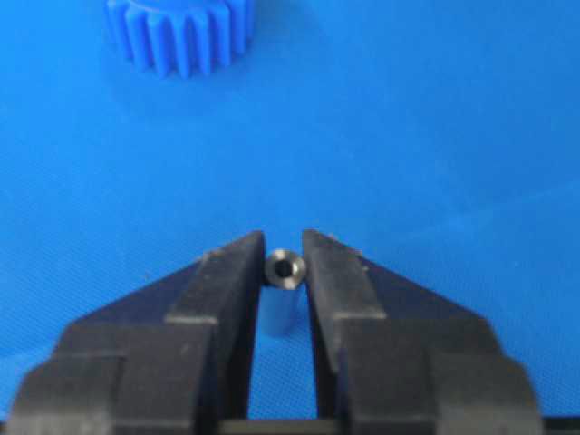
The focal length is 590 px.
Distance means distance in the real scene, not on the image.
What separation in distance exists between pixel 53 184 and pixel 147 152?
36mm

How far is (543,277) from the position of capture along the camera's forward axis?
8.39 inches

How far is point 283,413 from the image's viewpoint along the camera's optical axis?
7.27 inches

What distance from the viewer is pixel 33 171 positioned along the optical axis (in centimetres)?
22.1

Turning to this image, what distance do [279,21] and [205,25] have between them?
0.167 feet

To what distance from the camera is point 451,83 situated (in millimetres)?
256

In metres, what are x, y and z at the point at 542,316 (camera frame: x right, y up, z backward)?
(0.089, -0.032, -0.206)

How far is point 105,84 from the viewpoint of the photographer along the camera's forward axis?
24.4cm

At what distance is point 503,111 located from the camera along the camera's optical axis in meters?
0.250

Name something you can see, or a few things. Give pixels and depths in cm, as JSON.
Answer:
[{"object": "shaft", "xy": [285, 266], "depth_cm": 14.6}]

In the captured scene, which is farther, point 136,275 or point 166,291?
point 136,275

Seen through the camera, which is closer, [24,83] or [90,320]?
[90,320]

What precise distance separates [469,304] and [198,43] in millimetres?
145

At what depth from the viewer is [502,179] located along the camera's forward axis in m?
0.233

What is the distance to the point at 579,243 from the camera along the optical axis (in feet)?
0.725

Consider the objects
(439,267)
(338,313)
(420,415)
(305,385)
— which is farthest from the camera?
(439,267)

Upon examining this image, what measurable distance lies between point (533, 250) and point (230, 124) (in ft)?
0.414

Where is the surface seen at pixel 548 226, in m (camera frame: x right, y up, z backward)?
(0.100, 0.000, -0.224)
